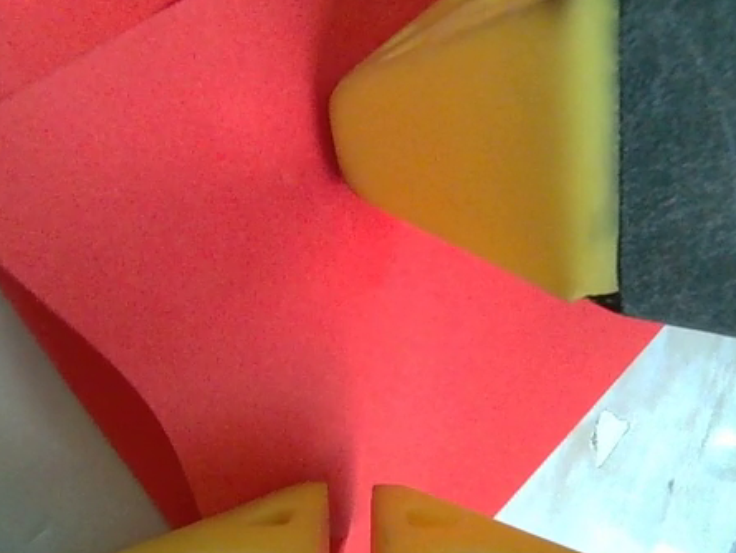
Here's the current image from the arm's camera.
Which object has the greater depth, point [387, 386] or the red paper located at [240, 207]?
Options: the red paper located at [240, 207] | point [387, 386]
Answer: point [387, 386]
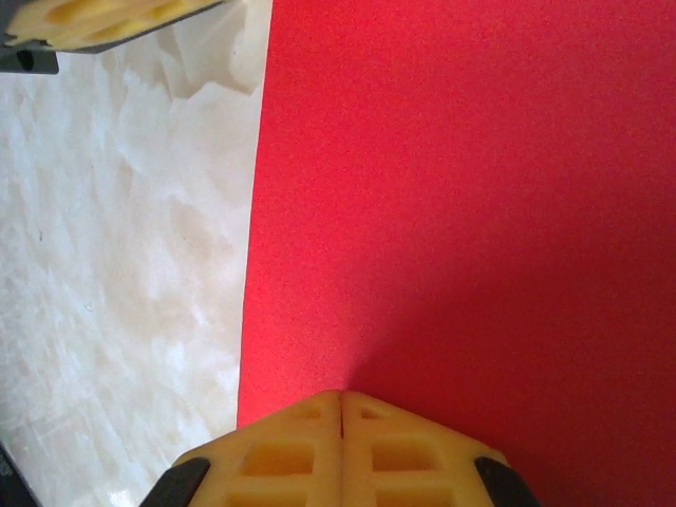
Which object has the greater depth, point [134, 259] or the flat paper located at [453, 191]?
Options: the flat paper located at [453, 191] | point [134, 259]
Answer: point [134, 259]
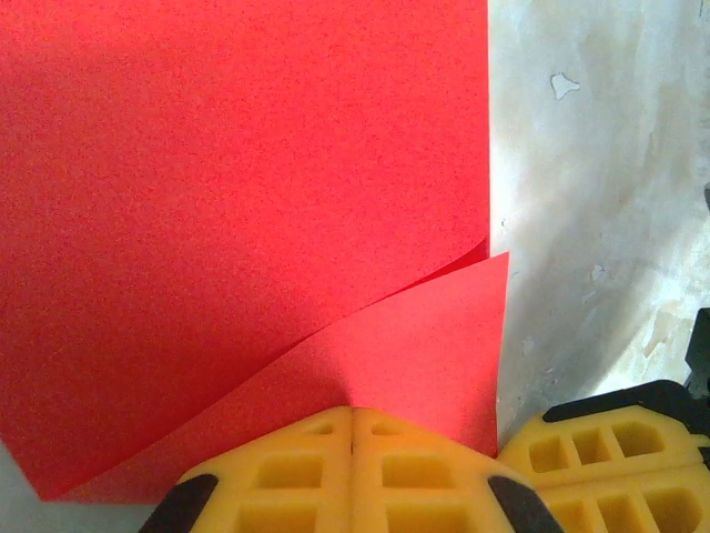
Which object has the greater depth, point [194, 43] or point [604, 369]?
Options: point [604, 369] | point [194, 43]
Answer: point [604, 369]
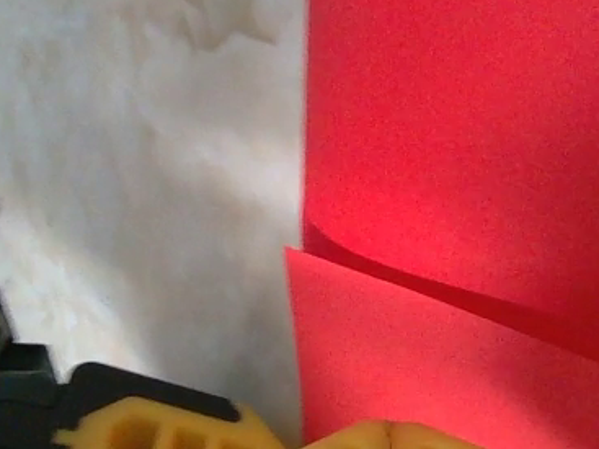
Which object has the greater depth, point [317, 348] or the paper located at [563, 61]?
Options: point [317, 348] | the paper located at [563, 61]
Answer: point [317, 348]
